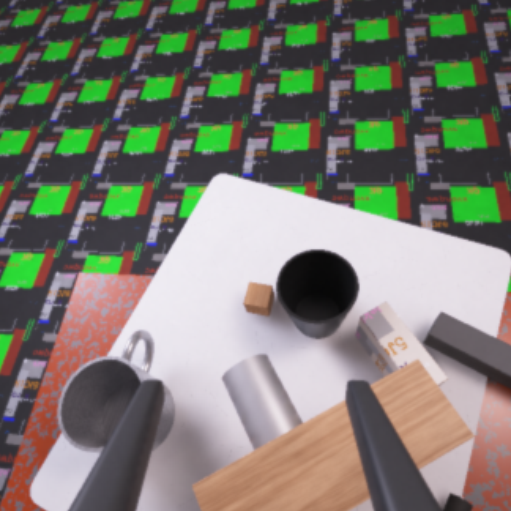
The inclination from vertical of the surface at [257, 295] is 90°.
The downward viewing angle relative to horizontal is 60°.
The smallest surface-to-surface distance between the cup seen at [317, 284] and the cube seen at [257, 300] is 2 cm.
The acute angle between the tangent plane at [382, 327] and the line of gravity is 89°.
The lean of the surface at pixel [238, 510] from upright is 90°.
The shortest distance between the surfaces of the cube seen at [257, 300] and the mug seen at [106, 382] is 10 cm.
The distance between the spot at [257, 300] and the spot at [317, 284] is 7 cm.
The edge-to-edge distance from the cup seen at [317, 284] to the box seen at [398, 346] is 1 cm.
